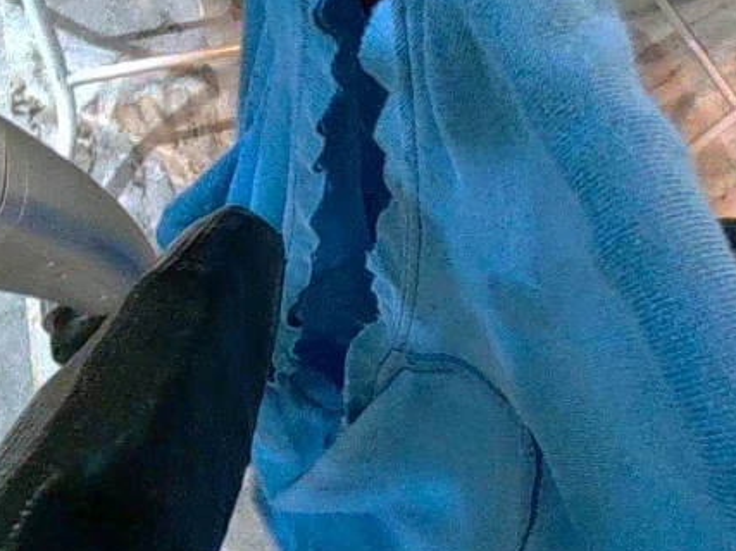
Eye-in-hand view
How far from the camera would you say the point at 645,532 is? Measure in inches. Its depth is about 2.9 inches.
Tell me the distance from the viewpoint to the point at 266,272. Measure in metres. It's 0.098 metres away.
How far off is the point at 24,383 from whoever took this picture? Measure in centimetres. It's roughly 88.8 centimetres from the lens.
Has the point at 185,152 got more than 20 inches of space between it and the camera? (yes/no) yes
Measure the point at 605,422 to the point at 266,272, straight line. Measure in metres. About 0.049 metres apart.
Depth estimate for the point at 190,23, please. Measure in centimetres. Estimated at 115.5 centimetres.
